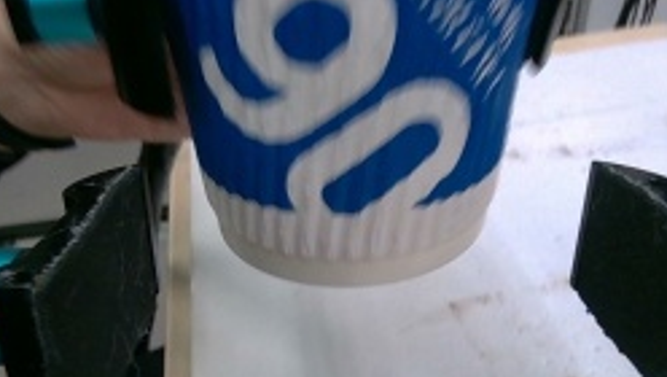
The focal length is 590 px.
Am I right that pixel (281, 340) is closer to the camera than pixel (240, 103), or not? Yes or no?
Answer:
no
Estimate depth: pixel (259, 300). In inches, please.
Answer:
Its depth is about 12.9 inches.
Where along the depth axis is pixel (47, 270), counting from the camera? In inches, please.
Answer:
The depth is 2.8 inches.
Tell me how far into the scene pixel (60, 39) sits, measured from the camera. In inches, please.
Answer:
It's 3.9 inches away.
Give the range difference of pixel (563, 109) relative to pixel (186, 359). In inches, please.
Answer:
Around 8.3 inches deeper.
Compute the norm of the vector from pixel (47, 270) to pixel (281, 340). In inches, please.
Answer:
Somewhere around 9.3 inches.
